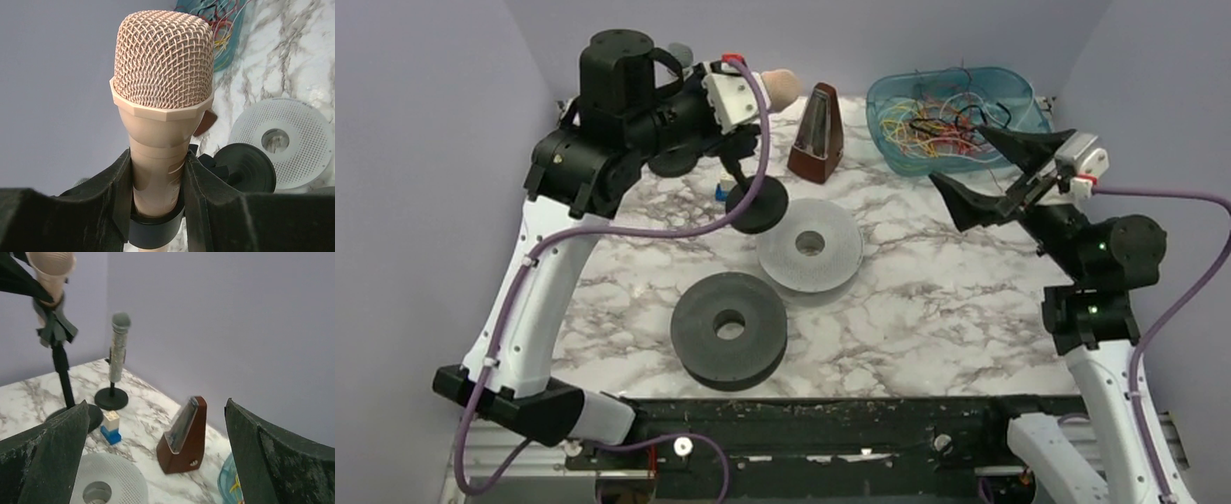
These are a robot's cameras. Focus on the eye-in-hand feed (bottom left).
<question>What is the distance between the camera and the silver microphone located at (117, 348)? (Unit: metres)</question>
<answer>roughly 0.645 metres</answer>
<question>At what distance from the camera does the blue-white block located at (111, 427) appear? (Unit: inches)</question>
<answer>roughly 25.3 inches</answer>
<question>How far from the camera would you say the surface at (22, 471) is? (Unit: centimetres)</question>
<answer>roughly 8.0 centimetres</answer>
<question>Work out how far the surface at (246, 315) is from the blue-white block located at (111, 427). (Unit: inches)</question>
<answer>roughly 18.3 inches</answer>
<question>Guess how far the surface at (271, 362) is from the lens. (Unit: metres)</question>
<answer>roughly 0.618 metres</answer>
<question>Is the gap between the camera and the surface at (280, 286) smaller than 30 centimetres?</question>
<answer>no</answer>
